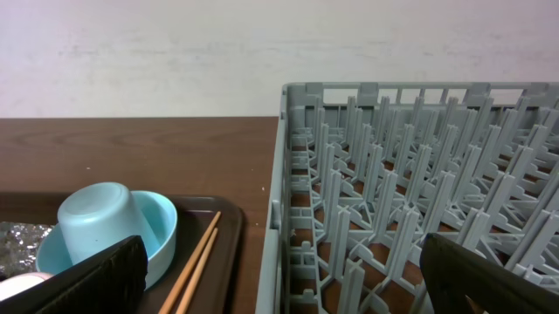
> If a wipe transition reveals the image starting from the left edge, is the gripper revealed after or before the light-blue cup at <107, 214>?
after
> Would turning the camera left reduce the error in centring the shallow light-blue dish at <154, 204>?
yes
